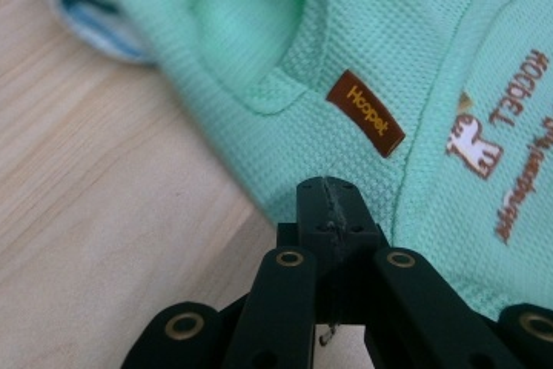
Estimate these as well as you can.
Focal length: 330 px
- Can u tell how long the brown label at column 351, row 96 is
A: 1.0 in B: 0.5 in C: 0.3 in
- A
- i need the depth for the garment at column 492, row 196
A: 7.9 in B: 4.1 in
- B
